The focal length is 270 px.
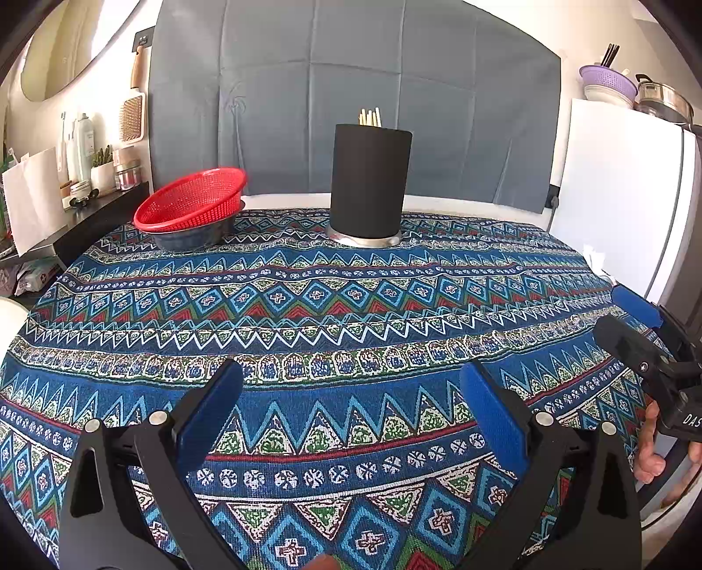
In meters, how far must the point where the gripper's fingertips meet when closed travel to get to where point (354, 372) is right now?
0.059

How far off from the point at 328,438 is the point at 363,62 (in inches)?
26.01

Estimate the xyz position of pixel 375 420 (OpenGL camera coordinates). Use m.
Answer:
(0.016, -0.082, -0.150)

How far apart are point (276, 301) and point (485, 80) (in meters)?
0.754

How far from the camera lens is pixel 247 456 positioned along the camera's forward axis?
4.74 inches

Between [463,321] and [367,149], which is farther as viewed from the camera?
[367,149]

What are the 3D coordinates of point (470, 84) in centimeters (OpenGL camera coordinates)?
(31.3, 52.1, -50.2)

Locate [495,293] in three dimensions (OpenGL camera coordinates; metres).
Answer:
(0.174, -0.009, -0.290)

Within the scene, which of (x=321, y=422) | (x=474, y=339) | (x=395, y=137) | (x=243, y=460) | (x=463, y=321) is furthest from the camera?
(x=395, y=137)

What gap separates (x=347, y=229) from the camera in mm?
369

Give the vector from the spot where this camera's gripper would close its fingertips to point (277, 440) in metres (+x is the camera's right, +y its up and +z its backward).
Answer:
(-0.041, -0.054, -0.002)

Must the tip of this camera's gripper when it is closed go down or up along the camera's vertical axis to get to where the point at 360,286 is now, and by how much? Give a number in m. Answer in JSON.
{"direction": "up", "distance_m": 0.034}

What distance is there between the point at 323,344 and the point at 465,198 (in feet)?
2.154

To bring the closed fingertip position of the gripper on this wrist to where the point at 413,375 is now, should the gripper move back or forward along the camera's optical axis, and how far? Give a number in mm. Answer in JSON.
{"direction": "forward", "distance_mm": 53}

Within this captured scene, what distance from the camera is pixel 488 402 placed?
8.1 centimetres

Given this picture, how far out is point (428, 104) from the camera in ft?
1.717

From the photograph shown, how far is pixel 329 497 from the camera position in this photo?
106mm

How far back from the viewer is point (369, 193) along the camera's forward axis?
337 mm

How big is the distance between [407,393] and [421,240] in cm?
28.1

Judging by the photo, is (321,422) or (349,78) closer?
(321,422)

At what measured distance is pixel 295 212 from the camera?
46.9 cm

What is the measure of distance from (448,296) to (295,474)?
228 mm

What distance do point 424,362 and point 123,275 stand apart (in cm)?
36.3

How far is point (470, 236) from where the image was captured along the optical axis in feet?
1.466

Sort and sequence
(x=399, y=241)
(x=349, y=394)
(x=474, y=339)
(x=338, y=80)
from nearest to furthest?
1. (x=349, y=394)
2. (x=474, y=339)
3. (x=399, y=241)
4. (x=338, y=80)

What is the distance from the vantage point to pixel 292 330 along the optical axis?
218 millimetres

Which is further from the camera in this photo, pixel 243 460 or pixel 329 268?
pixel 329 268
